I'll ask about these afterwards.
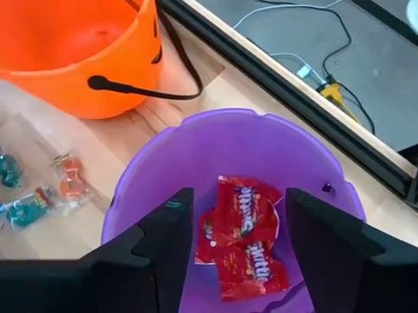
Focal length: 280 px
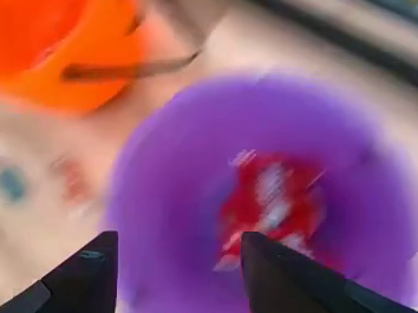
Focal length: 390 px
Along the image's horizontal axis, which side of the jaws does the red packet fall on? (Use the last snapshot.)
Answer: right
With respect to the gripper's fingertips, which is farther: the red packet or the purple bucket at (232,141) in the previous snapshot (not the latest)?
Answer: red packet
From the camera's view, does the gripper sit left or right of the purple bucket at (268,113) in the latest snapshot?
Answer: left
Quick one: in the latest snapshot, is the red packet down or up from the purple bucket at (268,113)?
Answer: down
